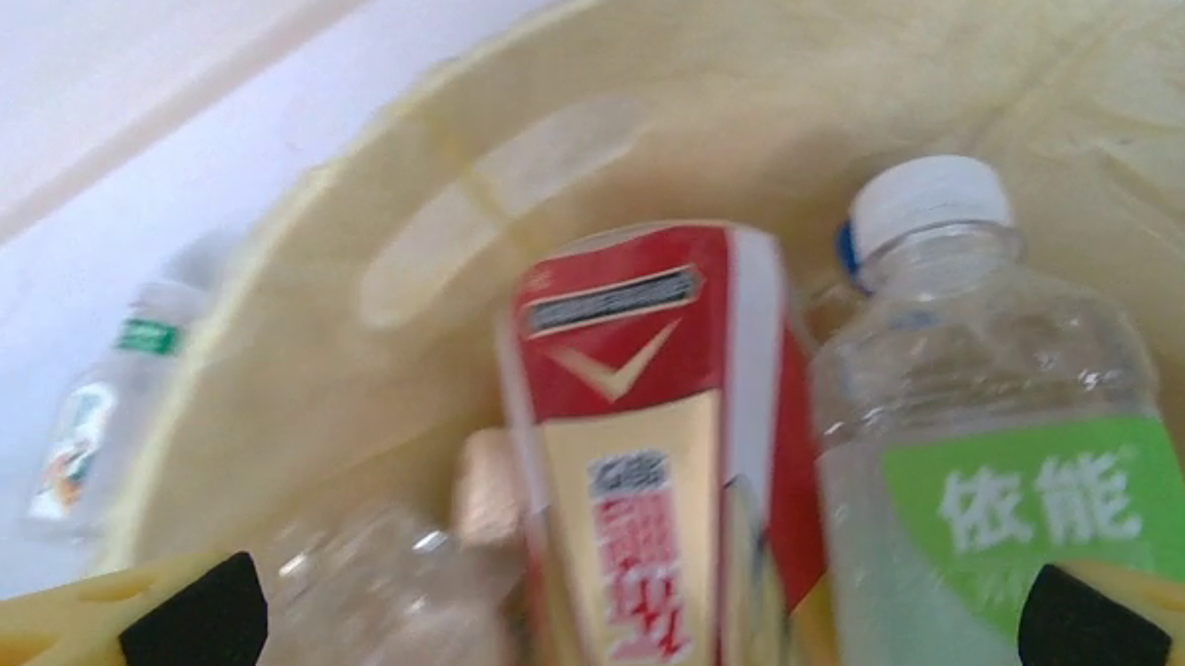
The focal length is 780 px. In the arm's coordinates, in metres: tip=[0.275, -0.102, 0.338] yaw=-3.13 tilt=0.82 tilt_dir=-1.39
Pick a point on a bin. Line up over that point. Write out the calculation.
Bin: pixel (746, 86)
Spot straight below the gripper: (690, 593)
Error right in the image ~ 0.014 m
Error up in the image ~ 0.117 m
Image right, in the arm's axes = (cos(yaw), sin(yaw)) = (cos(-3.13), sin(-3.13)) = (-1.000, -0.012)
Image up, in the arm's axes = (-sin(yaw), cos(yaw)) = (0.012, -1.000)
Move = error right * image right + error up * image up = 0.014 * (-1.000, -0.012) + 0.117 * (0.012, -1.000) = (-0.013, -0.117) m
New position = tip + move = (0.275, -0.102) + (-0.013, -0.117) = (0.262, -0.219) m
Length of the move = sqrt((-0.013)**2 + (-0.117)**2) = 0.118 m
Lined up before moving (within 0.02 m)? 0.118 >= 0.02, so no
